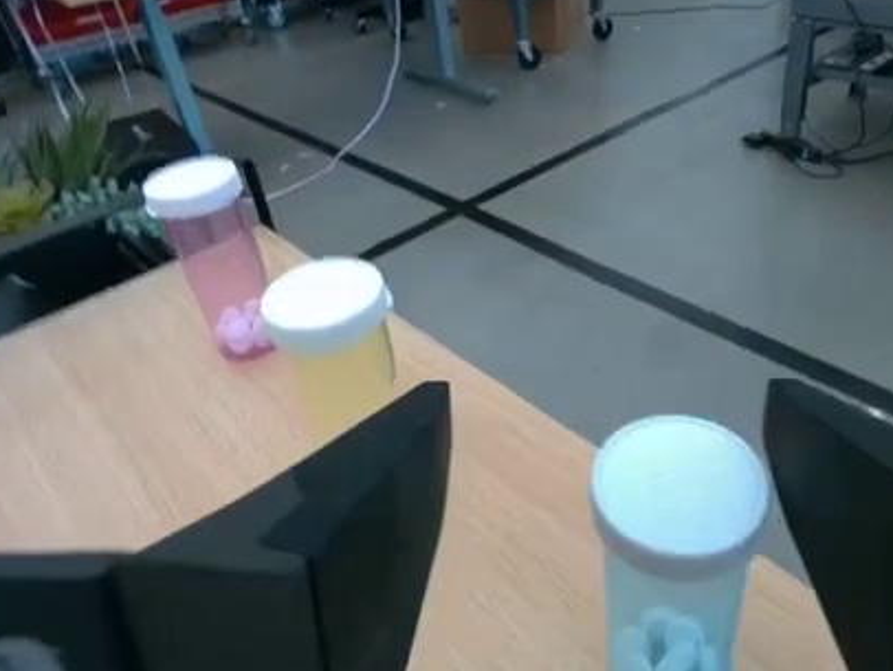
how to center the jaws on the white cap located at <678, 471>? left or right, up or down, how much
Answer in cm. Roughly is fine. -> About 1 centimetre to the right and 1 centimetre down.
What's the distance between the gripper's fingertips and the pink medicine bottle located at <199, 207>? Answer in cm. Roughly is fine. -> roughly 15 centimetres
